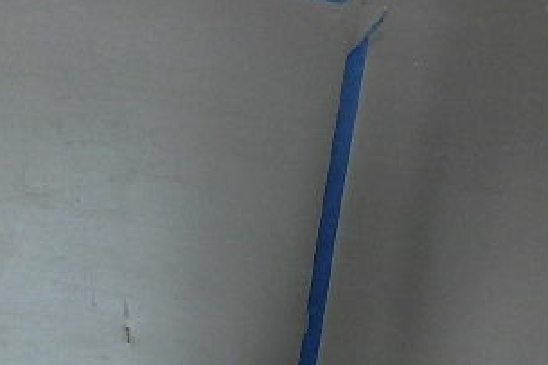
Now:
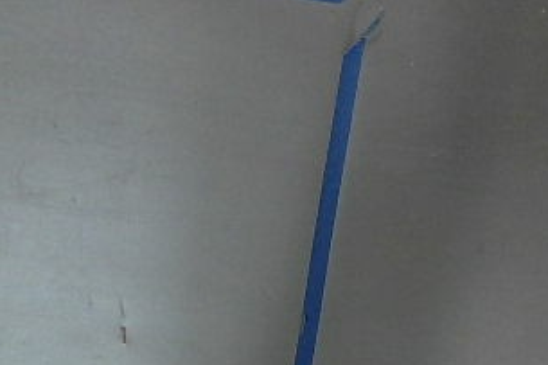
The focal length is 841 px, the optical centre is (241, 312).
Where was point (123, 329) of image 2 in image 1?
[127, 330]
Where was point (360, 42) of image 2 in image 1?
[363, 42]
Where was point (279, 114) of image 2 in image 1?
[282, 114]
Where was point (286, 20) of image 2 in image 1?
[289, 20]
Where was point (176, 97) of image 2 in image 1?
[180, 98]
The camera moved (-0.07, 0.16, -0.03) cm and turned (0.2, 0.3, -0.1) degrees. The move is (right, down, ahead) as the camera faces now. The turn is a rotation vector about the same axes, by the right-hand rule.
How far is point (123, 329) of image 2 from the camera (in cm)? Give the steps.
Same point in image 1: (127, 330)
Lens distortion: small
With the camera's turn undone = (127, 330) rotated by (-0.2, -0.3, 0.1) degrees = (122, 333)
Shift in y = 333 - 329 = 4 px, too small to triangulate
Depth by eye ≈ 46.1 cm
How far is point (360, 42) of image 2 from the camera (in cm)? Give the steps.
Same point in image 1: (363, 42)
Lens distortion: small
With the camera's turn undone = (363, 42) rotated by (-0.2, -0.3, 0.1) degrees = (359, 46)
Shift in y = 46 - 42 = 4 px, too small to triangulate
Depth by eye ≈ 43.4 cm
